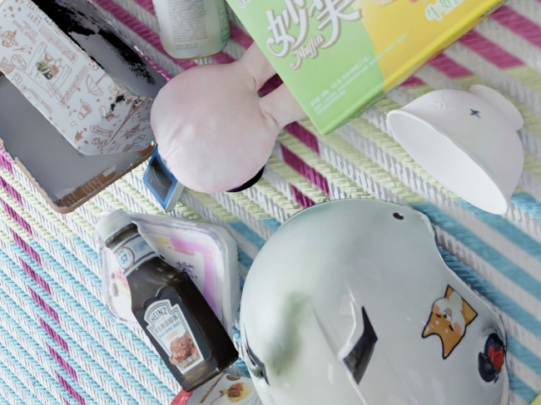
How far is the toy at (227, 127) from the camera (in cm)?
71.1
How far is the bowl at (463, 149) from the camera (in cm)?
60.0
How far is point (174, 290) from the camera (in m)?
0.759
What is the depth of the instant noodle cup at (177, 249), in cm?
83.0
